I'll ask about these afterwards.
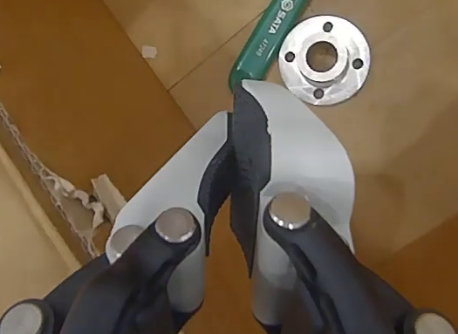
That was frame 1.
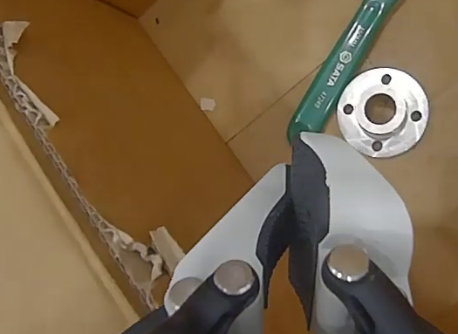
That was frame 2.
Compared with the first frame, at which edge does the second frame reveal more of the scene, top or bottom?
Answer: Top.
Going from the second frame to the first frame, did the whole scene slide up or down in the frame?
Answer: Up.
